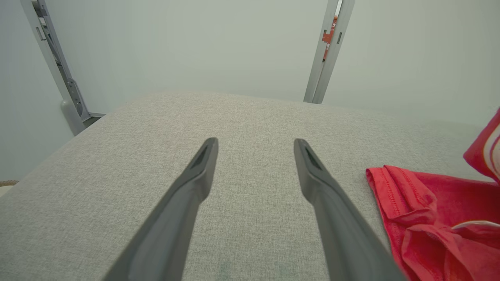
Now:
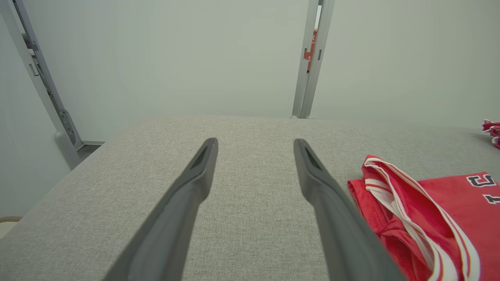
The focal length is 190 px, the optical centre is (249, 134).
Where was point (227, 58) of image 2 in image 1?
[240, 35]
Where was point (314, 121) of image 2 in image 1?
[329, 107]
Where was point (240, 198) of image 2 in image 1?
[247, 177]
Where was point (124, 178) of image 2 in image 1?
[125, 148]
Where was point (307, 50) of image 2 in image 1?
[326, 32]
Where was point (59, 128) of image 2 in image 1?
[66, 97]
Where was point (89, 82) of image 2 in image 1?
[97, 53]
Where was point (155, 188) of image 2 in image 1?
[157, 160]
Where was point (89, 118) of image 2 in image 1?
[96, 90]
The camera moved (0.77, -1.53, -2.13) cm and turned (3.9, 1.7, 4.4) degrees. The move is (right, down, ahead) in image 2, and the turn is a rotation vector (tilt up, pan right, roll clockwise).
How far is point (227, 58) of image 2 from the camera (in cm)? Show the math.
Same point in image 1: (240, 35)
Lens distortion: small
Corrected for the turn = (240, 35) rotated by (-3.9, -1.7, -4.4) degrees = (228, 52)
Disparity in y = 52 - 58 = -6 px, too small to triangulate
Estimated depth ~ 68.9 cm
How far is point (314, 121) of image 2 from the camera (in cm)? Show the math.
Same point in image 1: (329, 107)
Lens distortion: small
Corrected for the turn = (329, 107) rotated by (-3.9, -1.7, -4.4) degrees = (320, 115)
Disparity in x = 320 - 314 = 6 px, too small to triangulate
Estimated depth ~ 45.7 cm
